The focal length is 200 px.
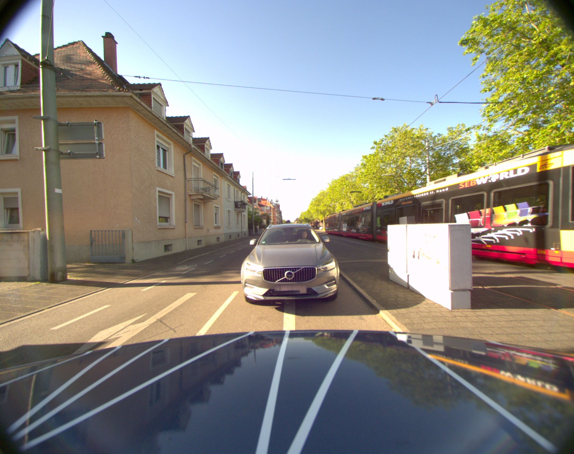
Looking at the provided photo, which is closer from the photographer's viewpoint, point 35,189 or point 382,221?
point 35,189

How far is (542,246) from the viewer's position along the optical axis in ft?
17.7

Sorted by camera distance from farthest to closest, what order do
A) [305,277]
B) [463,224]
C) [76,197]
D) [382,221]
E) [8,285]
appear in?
[382,221]
[76,197]
[463,224]
[8,285]
[305,277]

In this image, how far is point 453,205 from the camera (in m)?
8.21

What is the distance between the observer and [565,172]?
16.1 feet

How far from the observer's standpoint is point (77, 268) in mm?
8727

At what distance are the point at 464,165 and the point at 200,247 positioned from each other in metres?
30.2

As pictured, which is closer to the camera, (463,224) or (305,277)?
(305,277)

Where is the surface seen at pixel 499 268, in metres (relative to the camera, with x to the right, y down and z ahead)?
(6.92, 1.29, 6.62)

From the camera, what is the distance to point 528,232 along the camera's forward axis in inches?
226

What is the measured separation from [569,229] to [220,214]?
21.3m

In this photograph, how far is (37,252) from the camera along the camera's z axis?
5.79 metres

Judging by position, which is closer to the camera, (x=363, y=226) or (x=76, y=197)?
(x=76, y=197)

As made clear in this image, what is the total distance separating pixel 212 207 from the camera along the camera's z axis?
1907cm

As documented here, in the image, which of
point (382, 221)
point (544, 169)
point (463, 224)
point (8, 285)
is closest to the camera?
point (544, 169)

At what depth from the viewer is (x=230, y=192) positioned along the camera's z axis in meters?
25.1

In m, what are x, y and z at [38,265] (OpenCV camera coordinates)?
(-7.18, 1.04, 5.80)

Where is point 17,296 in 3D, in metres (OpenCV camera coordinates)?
(-6.84, 1.69, 5.10)

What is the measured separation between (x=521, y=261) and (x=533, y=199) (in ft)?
12.0

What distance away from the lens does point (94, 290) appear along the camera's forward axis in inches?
233

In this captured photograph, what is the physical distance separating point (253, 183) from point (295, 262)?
3685 centimetres

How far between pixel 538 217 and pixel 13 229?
66.4ft

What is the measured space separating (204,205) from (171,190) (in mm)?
4871
